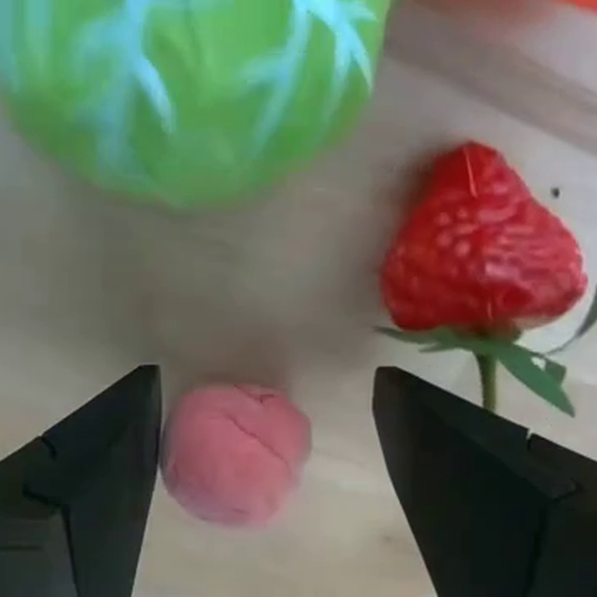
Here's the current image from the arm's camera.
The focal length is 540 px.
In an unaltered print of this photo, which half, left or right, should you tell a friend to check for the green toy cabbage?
left
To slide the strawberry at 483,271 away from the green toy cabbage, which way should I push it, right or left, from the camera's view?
right
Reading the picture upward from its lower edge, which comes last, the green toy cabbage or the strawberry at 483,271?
the green toy cabbage
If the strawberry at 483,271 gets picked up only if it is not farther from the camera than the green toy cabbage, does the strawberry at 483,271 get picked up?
no
